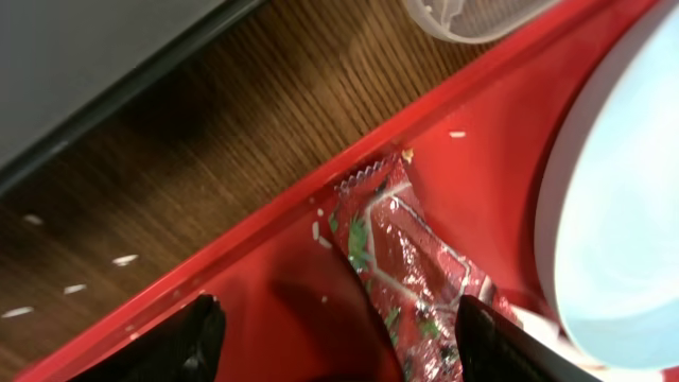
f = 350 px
How far off is the surface at (27, 218) from the surface at (573, 155)? Tell me briefly.
About 0.173 meters.
Of the two, the surface at (631, 211) and the surface at (419, 275), which is closest to the camera? Tell me briefly.
Should be the surface at (419, 275).
What is the distance between the camera and the surface at (153, 316)? Tell me briefly.
About 0.117 meters from the camera.
From where this photo was taken, how far away is the surface at (100, 158)? Tell me briefly.
Depth: 0.098 meters.
I'm wondering how far the surface at (631, 211) is from the surface at (419, 275). Tell me briefly.
Best guess: 0.116 meters.
What depth does the camera see the surface at (573, 155) at? Tell me briefly.
Looks like 0.118 meters.
Tell me if the surface at (27, 218) is nearer to the camera than 0.07 meters. Return a boolean.
false
what is distance between the surface at (81, 266) and the surface at (100, 158)
Tell me briefly.
~0.036 meters
